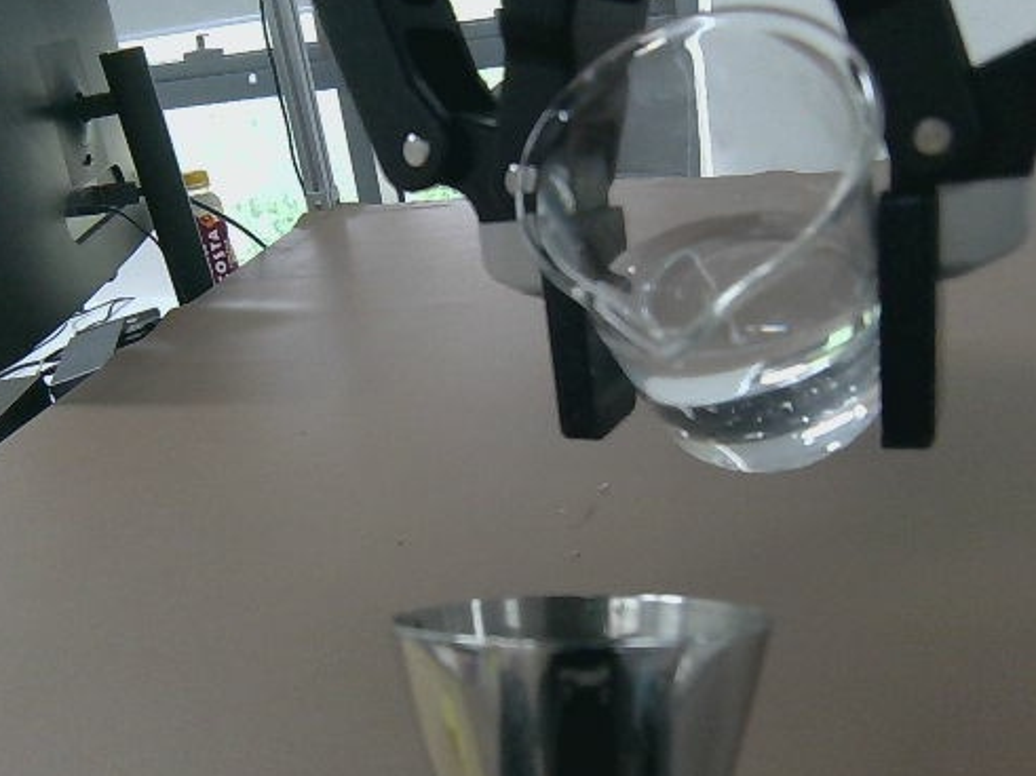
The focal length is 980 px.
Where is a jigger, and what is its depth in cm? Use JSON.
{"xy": [583, 720], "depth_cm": 10.2}
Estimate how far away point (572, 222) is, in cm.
14.3
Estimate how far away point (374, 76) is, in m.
0.158
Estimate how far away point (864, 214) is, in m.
0.130
